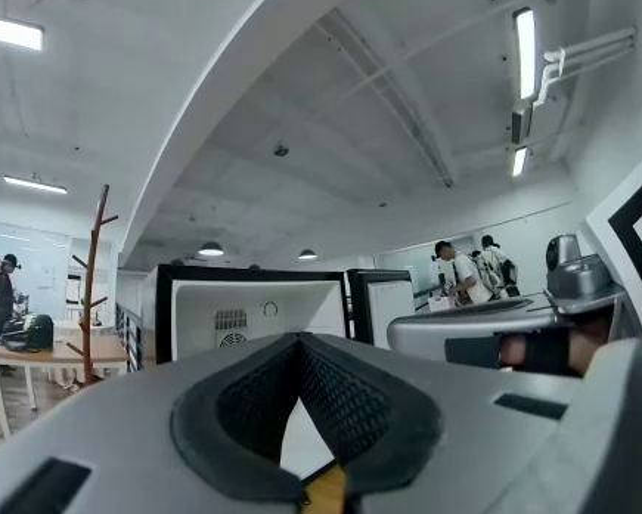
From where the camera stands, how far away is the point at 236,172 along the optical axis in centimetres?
352.8

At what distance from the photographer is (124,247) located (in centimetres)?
316.0

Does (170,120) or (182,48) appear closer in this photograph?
(182,48)

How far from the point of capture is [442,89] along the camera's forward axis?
86.75 inches

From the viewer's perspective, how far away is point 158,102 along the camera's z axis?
184.4 centimetres

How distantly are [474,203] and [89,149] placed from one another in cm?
759.2

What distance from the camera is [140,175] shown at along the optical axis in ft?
9.964

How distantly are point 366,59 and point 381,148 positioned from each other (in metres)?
1.833

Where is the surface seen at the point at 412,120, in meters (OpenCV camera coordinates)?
(1.331, -1.858, 2.691)

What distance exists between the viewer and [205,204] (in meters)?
4.272

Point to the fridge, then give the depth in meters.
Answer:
(247,310), 0.559 meters

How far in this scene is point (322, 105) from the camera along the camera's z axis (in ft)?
8.005

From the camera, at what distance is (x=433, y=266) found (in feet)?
17.013

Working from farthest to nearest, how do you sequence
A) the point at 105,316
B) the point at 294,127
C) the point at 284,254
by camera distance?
1. the point at 284,254
2. the point at 105,316
3. the point at 294,127

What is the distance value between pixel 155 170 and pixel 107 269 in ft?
12.287

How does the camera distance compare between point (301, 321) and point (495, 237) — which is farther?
point (495, 237)

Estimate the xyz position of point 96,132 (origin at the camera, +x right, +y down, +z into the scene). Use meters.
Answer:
(-3.098, -1.667, 1.869)

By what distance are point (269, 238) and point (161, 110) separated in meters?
4.654
